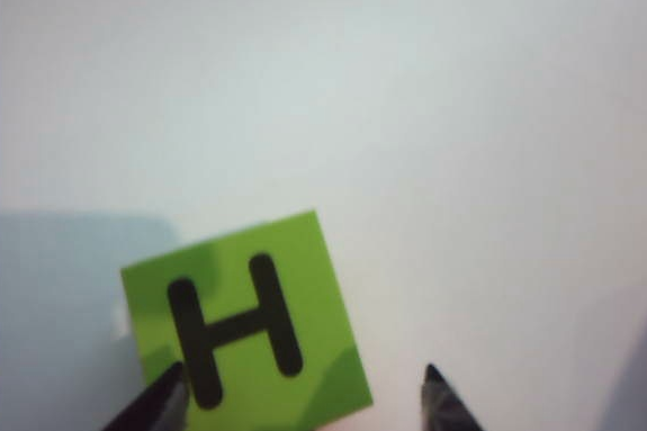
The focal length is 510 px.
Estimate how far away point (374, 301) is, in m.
0.18
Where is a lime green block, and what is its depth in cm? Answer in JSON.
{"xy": [244, 319], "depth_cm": 12.5}
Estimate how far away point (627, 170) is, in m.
0.22
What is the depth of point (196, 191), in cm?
18.0
